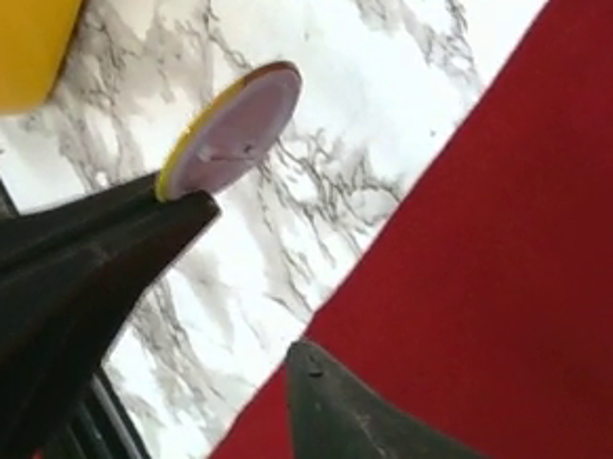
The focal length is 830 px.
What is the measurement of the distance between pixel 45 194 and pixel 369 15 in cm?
27.5

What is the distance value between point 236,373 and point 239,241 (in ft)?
0.207

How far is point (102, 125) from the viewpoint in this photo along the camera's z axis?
17.89 inches

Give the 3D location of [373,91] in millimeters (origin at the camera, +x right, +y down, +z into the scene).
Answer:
(24, -51, 319)

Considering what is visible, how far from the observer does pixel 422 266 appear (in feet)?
1.010

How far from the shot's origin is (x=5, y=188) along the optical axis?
555 mm

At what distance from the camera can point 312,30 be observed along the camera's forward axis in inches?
13.33

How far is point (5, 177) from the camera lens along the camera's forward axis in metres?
0.551

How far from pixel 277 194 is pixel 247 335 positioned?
69 mm

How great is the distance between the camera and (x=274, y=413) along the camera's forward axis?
367 millimetres

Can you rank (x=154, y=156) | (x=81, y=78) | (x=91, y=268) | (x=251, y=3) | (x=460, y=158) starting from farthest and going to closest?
1. (x=81, y=78)
2. (x=154, y=156)
3. (x=251, y=3)
4. (x=460, y=158)
5. (x=91, y=268)

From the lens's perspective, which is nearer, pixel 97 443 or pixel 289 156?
pixel 289 156

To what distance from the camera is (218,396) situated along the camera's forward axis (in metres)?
0.399

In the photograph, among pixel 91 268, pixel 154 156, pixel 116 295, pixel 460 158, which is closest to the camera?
pixel 91 268

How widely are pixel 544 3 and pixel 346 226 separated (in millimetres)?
110

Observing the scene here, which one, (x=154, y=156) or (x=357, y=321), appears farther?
(x=154, y=156)

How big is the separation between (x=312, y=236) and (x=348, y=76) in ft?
0.218

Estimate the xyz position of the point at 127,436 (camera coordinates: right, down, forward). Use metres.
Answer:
(-0.103, 0.119, 0.463)

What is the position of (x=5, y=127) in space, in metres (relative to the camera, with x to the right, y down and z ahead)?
(-0.206, -0.071, 0.544)

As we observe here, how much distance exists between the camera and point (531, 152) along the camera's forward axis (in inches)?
10.83

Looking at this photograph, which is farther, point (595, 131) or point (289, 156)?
point (289, 156)

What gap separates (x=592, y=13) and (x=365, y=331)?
0.453 feet

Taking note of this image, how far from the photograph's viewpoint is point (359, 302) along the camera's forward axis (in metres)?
0.330
